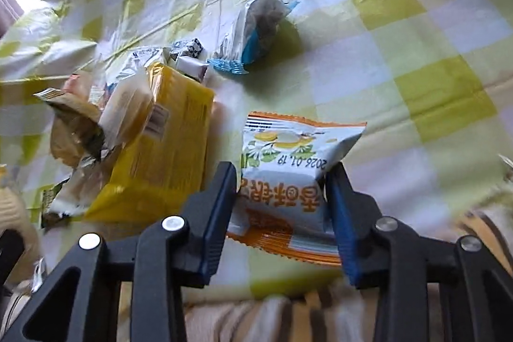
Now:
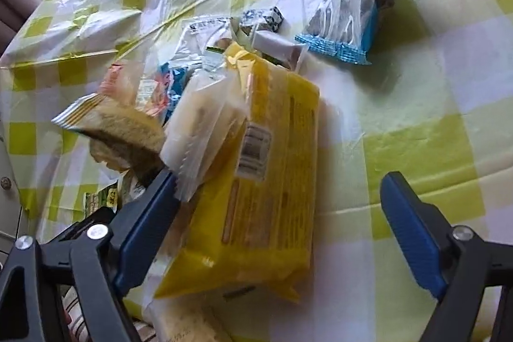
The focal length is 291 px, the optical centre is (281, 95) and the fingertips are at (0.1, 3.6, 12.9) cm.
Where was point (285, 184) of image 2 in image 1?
[177, 147]
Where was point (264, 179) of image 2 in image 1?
[162, 140]
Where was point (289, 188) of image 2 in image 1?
[180, 151]
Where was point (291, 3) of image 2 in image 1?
[209, 36]
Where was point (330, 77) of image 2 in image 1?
[227, 87]
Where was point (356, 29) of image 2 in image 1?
[240, 49]
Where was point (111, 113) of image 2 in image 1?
[70, 98]
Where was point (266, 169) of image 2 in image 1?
[163, 134]
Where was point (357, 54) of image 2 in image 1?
[240, 67]
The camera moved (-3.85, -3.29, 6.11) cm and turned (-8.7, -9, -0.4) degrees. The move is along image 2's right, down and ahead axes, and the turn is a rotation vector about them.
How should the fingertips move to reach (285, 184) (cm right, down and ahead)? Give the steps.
In image 1: (177, 147)
Lens distortion: small
Without the rotation = (177, 147) rotated by (8.7, 9, 0.4) degrees = (227, 100)
Shift in y = 100 - 184 = -84 px
Pixels from centre = 100 - 95 = 5 px
Depth = (focal length · move down - pixels from centre · move ahead) / shift = (291 · (-3.29) - 5 · 6.11) / (-84) = (-957.39 - 30.55) / (-84) = -987.94 / (-84) = 11.8 cm
Right of the camera = (x - centre x) · depth / focal length = (285 - 281) · 11.8 / 291 = 0.2 cm
Down from the camera = (y - centre y) · depth / focal length = (184 - 95) · 11.8 / 291 = 3.6 cm
Offset = (right, down, depth) - fingertips = (0.2, 3.6, 11.8) - (0.1, 3.6, 12.9) = (0.1, 0.0, -1.1) cm
Between the fingers? yes
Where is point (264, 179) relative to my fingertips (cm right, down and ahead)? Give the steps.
In image 1: (162, 140)
Lens distortion: small
Without the rotation = (162, 140) rotated by (8.7, 9, 0.4) degrees = (213, 94)
Shift in y = 94 - 179 = -85 px
Pixels from centre = 94 - 95 = -1 px
Depth = (focal length · move down - pixels from centre · move ahead) / shift = (291 · (-3.29) - (-1) · 6.11) / (-85) = (-957.39 - (-6.11)) / (-85) = -951.28 / (-85) = 11.2 cm
Right of the camera = (x - centre x) · depth / focal length = (264 - 281) · 11.2 / 291 = -0.7 cm
Down from the camera = (y - centre y) · depth / focal length = (179 - 95) · 11.2 / 291 = 3.2 cm
Offset = (right, down, depth) - fingertips = (-0.7, 3.2, 11.2) - (0.1, 3.6, 12.9) = (-0.8, -0.4, -1.7) cm
Between the fingers? yes
